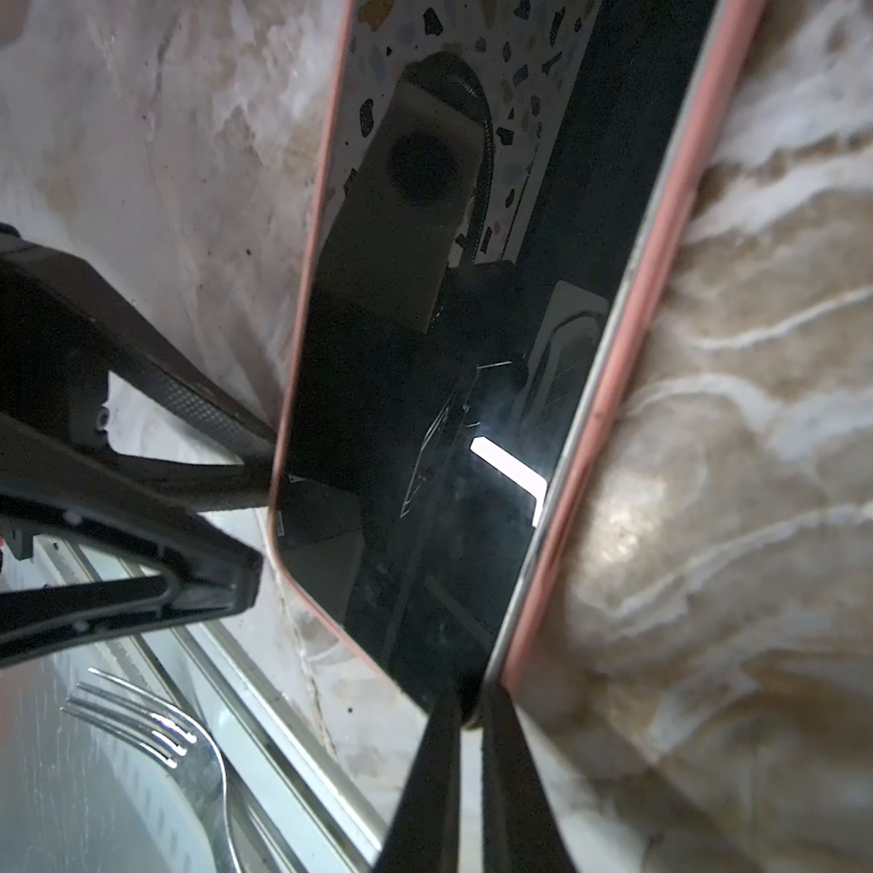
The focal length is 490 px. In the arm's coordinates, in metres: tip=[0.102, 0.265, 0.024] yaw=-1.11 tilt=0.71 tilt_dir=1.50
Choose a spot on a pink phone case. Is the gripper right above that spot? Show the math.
Pink phone case: at (638, 318)
Going straight down, the gripper lands at: (503, 680)
Offset right in the image ≈ 0.027 m
Offset up in the image ≈ 0.069 m
Image right, in the arm's axes = (cos(yaw), sin(yaw)) = (cos(-1.11), sin(-1.11)) = (0.445, -0.896)
Image up, in the arm's axes = (-sin(yaw), cos(yaw)) = (0.896, 0.445)
Move = offset right * image right + offset up * image up = 0.027 * (0.445, -0.896) + 0.069 * (0.896, 0.445) = (0.074, 0.007) m
Goal = tip + move = (0.102, 0.265) + (0.074, 0.007) = (0.176, 0.272) m
Distance to move = sqrt(0.074^2 + 0.007^2) = 0.074 m
Lined up (within 0.02 m)? 0.074 >= 0.02, so no
